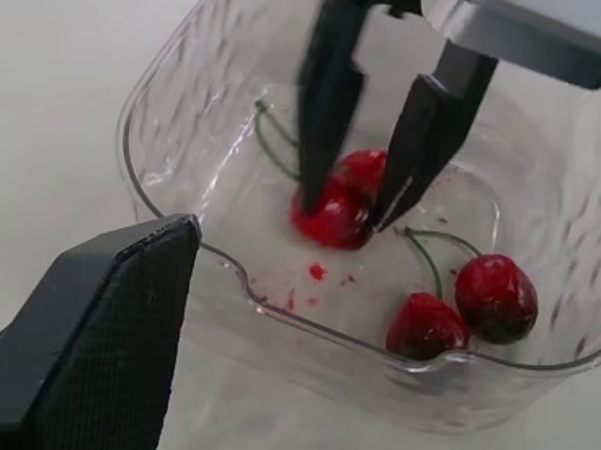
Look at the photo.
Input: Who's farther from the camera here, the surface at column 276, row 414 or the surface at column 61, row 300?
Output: the surface at column 276, row 414
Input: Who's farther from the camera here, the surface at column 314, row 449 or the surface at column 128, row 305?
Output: the surface at column 314, row 449
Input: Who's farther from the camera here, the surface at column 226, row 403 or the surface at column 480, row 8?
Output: the surface at column 226, row 403
